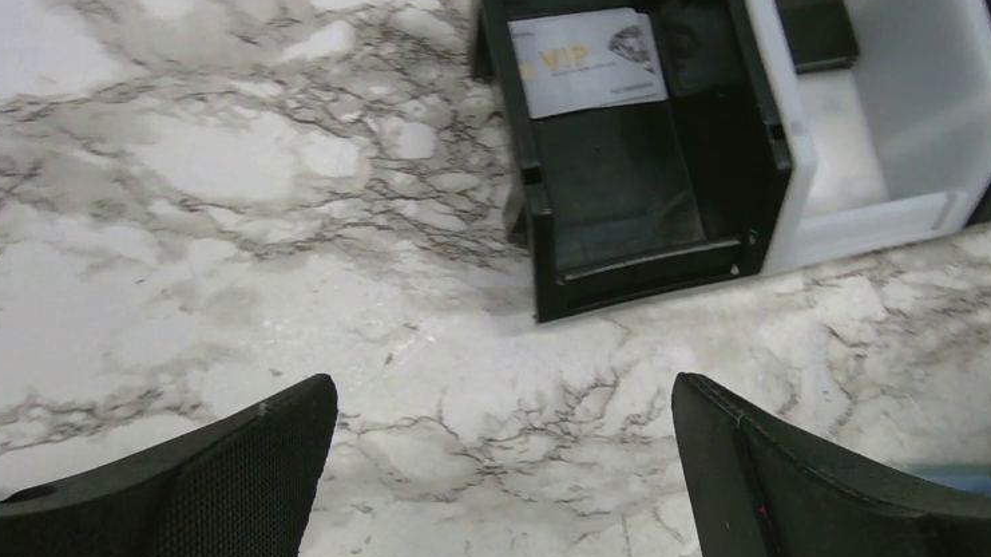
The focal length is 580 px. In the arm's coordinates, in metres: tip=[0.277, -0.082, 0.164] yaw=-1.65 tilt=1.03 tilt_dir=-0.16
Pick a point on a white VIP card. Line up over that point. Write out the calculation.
White VIP card: pixel (583, 52)
Spot straight below the gripper: (475, 393)
Offset right in the image ≈ 0.058 m
Offset up in the image ≈ 0.188 m
Image right, in the arm's axes = (cos(yaw), sin(yaw)) = (cos(-1.65), sin(-1.65)) = (-0.079, -0.997)
Image up, in the arm's axes = (-sin(yaw), cos(yaw)) = (0.997, -0.079)
Move = offset right × image right + offset up × image up = 0.058 × (-0.079, -0.997) + 0.188 × (0.997, -0.079) = (0.183, -0.073) m
New position = tip + move = (0.277, -0.082) + (0.183, -0.073) = (0.460, -0.155) m
Distance to move = √(0.183² + (-0.073)²) = 0.197 m
Lined up before moving (within 0.02 m)? 0.197 ≥ 0.02, so no
